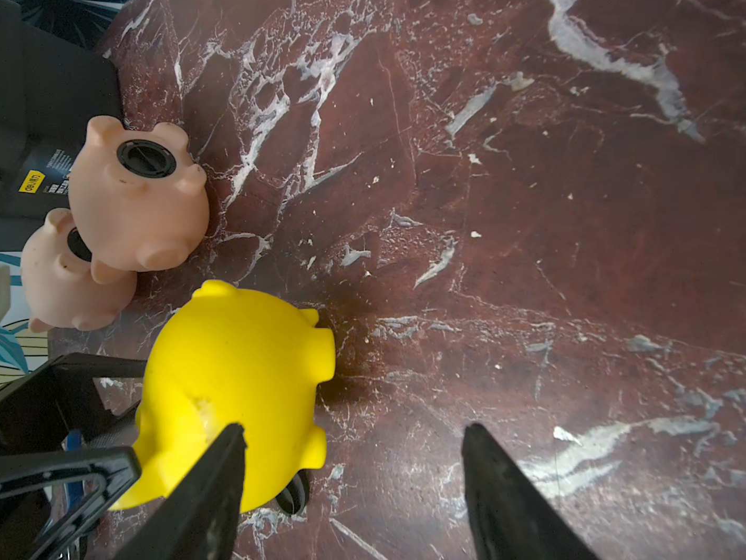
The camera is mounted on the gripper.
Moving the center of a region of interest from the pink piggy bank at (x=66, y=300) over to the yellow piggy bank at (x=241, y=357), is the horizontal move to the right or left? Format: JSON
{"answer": "right"}

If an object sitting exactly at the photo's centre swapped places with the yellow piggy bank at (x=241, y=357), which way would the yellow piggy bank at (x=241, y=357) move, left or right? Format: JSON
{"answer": "right"}

